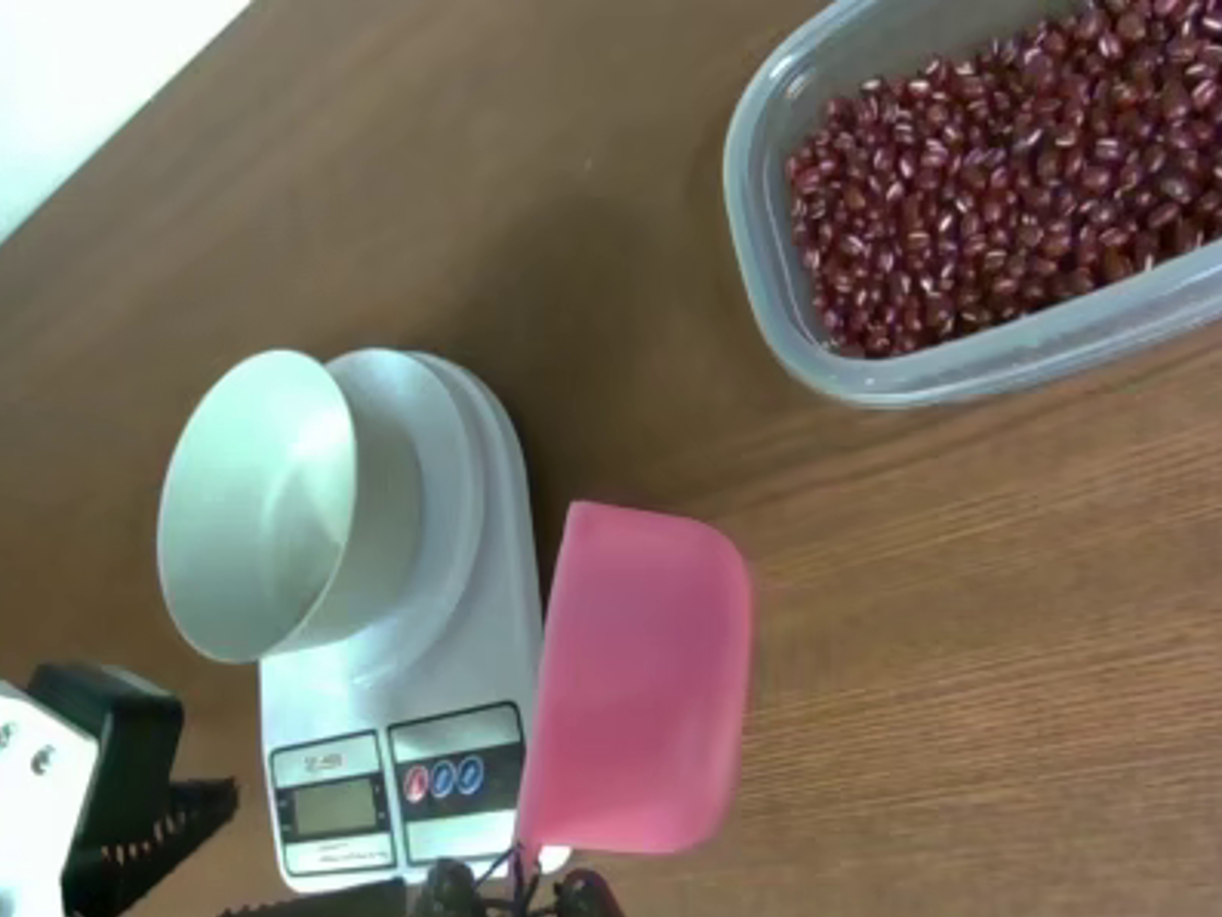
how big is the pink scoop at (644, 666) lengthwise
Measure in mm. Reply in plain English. Measured along its longest side, the pink scoop at (644, 666) is about 36 mm.
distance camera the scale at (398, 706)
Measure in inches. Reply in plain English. The camera is separated from the scale at (398, 706) by 15.8 in.
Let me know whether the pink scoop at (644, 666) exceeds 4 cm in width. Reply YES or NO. NO
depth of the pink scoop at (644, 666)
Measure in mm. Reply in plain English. In this image, the depth of the pink scoop at (644, 666) is roughly 104 mm.
